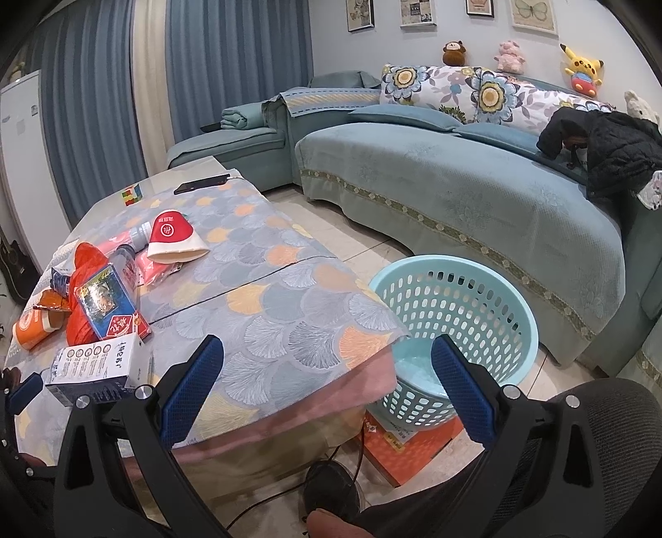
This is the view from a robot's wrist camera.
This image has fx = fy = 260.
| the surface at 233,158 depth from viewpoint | 127.9 cm |
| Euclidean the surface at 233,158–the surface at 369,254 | 94.8 cm |
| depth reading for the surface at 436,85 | 101.5 cm |
